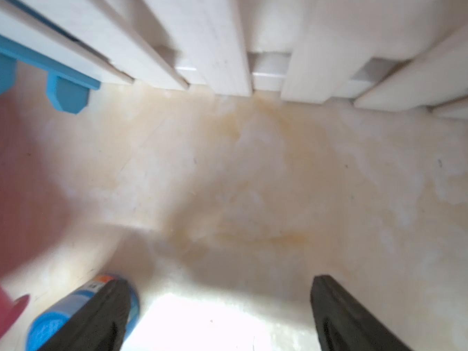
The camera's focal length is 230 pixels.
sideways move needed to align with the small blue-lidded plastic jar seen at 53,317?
left 7 cm

